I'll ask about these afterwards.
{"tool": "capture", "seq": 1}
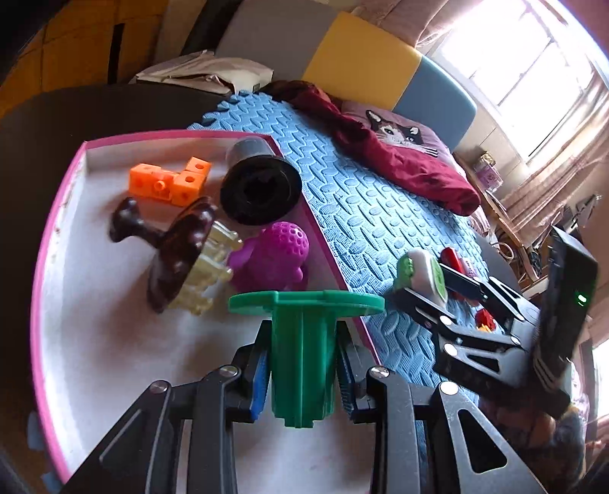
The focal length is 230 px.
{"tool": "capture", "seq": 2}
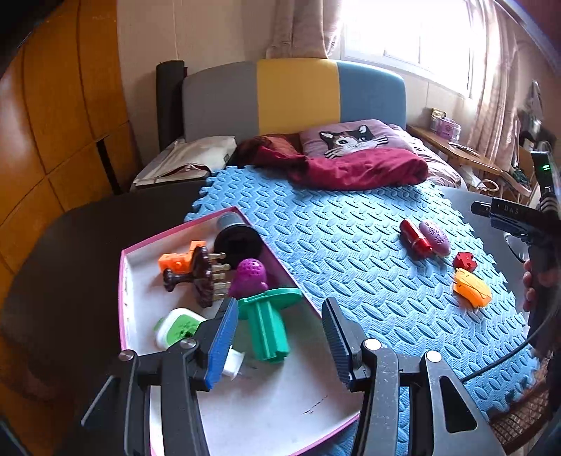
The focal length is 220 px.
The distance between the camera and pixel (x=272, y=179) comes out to forty-three centimetres.
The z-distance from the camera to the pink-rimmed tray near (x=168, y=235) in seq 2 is twenty-eight centimetres.
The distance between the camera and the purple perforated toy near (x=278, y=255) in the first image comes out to thirteen centimetres.
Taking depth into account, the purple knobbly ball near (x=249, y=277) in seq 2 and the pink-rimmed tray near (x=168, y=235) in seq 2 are fifteen centimetres apart.
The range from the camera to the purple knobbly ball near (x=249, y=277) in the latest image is twenty centimetres.
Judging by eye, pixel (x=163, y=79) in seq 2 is seventy-five centimetres from the camera.
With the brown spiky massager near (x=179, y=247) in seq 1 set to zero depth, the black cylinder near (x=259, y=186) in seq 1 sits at seven centimetres.
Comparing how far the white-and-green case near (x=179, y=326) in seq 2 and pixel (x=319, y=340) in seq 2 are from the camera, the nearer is the white-and-green case near (x=179, y=326) in seq 2.
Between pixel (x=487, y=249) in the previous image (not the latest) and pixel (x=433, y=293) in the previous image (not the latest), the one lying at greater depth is pixel (x=487, y=249) in the previous image (not the latest).
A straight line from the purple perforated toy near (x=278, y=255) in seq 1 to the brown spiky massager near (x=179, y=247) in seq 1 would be six centimetres long.
